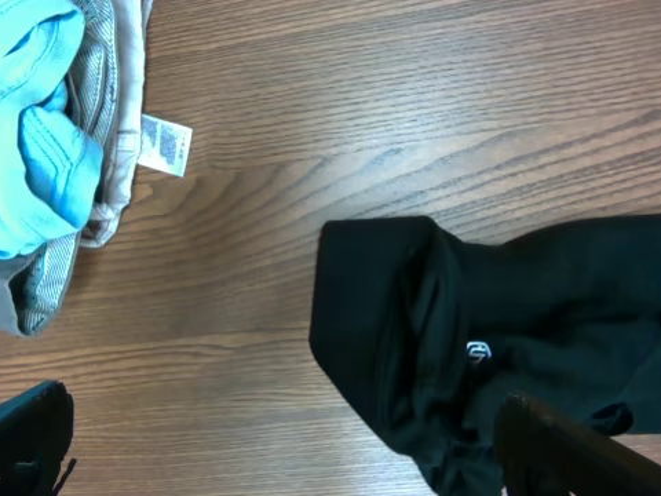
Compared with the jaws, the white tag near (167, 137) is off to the left.
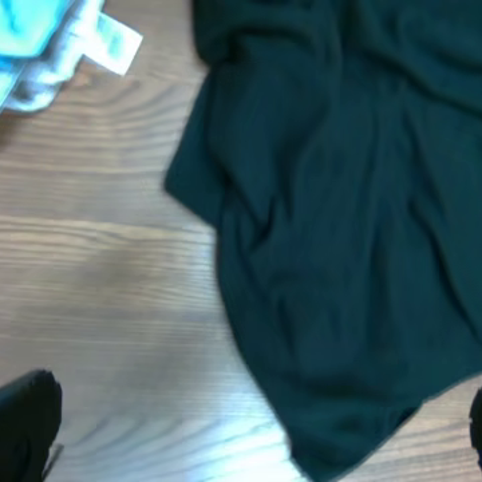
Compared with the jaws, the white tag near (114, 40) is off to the left.
